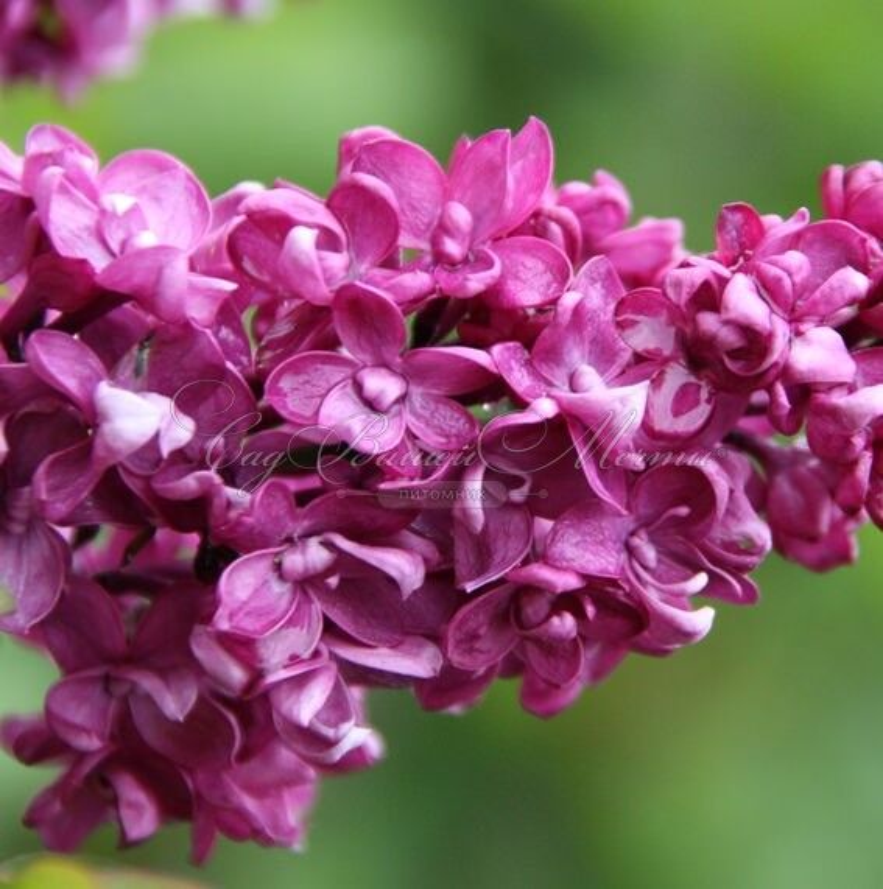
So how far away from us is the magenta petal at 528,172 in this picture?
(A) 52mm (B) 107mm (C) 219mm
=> (C) 219mm
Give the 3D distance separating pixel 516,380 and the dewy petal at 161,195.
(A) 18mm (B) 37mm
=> (B) 37mm
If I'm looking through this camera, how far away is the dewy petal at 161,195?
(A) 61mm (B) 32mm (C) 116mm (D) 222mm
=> (D) 222mm
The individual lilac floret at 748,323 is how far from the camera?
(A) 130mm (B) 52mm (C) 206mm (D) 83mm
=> (C) 206mm
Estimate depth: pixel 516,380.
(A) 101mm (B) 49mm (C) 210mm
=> (C) 210mm
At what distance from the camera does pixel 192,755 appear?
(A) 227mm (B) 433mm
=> (A) 227mm
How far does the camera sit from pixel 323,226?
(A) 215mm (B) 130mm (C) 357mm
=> (A) 215mm
